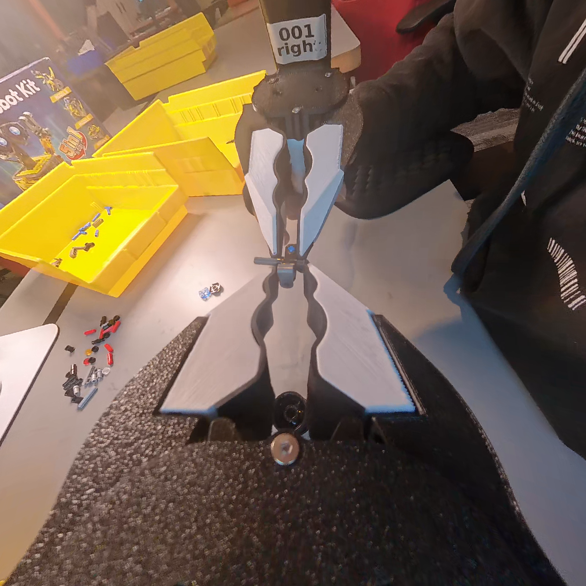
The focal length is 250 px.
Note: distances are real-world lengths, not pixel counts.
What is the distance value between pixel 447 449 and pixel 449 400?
14 mm

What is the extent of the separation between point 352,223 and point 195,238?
24.7cm

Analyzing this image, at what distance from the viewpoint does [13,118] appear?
43.2cm

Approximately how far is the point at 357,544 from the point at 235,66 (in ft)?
3.130

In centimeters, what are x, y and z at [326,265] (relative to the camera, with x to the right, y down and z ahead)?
(3.9, -3.3, 28.7)

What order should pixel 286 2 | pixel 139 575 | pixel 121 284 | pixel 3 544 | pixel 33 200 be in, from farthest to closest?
pixel 33 200 → pixel 121 284 → pixel 3 544 → pixel 286 2 → pixel 139 575

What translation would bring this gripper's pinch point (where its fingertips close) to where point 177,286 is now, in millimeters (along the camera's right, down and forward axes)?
(-161, 5, 190)

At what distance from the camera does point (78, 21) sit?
0.602 metres

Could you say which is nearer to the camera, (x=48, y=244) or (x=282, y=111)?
(x=282, y=111)

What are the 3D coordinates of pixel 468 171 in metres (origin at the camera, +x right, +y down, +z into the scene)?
(0.218, -0.151, 0.306)

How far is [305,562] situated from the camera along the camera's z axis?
3.8 cm

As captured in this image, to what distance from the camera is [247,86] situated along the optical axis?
45.8 centimetres

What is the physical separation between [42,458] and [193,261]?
0.881 feet

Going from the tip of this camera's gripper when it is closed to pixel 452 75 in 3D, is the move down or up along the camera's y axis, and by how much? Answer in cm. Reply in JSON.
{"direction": "up", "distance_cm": 22.4}

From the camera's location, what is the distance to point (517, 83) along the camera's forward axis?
24.5cm

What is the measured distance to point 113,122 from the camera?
29.14 inches

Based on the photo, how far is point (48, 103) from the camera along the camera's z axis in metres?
0.464

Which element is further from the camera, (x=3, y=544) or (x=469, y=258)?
(x=3, y=544)

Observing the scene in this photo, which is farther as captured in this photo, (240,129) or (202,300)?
(202,300)

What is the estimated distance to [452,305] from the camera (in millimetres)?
219

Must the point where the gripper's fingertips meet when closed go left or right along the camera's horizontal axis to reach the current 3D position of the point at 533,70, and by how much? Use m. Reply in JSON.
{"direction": "right", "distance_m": 0.156}

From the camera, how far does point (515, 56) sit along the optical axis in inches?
8.17

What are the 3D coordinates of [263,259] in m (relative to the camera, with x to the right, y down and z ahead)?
(-0.018, -0.020, 0.150)

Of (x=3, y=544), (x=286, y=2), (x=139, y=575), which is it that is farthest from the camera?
(x=3, y=544)

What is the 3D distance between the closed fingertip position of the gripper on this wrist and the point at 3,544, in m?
0.354

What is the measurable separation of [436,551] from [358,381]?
0.035 m

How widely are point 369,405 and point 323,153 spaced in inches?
6.19
